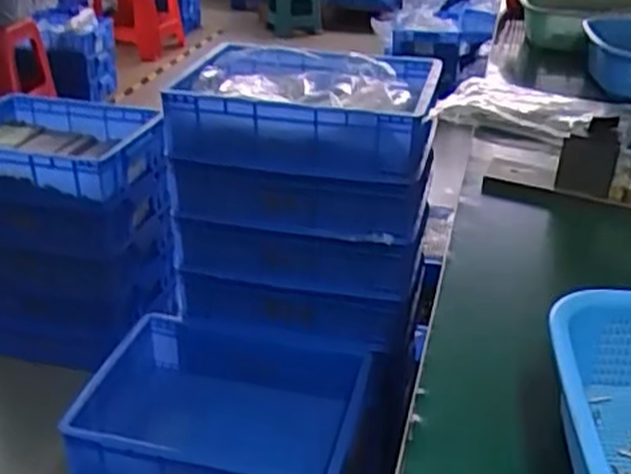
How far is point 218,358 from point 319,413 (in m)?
0.199

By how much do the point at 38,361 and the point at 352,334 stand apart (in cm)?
87.1

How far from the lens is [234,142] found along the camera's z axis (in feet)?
3.859

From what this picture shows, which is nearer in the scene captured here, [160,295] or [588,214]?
[588,214]

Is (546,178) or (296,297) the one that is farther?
(296,297)

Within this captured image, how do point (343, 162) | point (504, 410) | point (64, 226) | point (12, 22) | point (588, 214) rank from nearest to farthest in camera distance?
point (504, 410), point (588, 214), point (343, 162), point (64, 226), point (12, 22)

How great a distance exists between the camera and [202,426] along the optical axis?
1.334 m

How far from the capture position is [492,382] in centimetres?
53.9

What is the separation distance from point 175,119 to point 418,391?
30.90 inches

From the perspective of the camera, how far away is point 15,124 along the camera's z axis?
1715mm

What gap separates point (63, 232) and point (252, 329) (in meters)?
0.462

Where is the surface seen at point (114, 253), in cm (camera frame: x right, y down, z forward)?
(-41.1, 3.2, 156.3)

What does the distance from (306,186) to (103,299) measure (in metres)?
0.592

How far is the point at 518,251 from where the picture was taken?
0.698 metres

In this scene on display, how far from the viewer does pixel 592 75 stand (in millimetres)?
1184

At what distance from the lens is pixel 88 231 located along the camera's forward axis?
1.516m

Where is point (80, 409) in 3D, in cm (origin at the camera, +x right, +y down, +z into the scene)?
(-33.6, 24.6, 110.2)

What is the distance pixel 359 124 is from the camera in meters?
1.121

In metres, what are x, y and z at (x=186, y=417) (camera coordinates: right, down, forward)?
(-0.225, 0.312, 1.335)

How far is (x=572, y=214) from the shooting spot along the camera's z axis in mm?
753

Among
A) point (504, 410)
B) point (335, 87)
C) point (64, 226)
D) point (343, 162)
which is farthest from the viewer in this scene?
point (64, 226)

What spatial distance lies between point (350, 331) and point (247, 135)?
372mm

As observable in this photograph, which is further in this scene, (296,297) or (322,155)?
(296,297)
